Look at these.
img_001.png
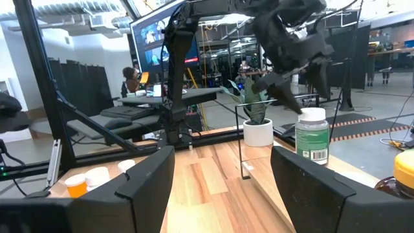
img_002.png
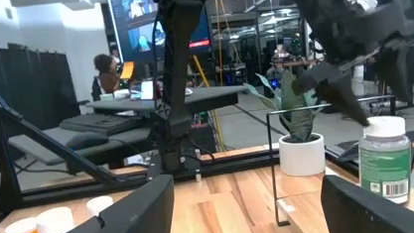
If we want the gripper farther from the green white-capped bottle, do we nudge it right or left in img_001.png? left
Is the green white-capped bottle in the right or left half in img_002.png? right
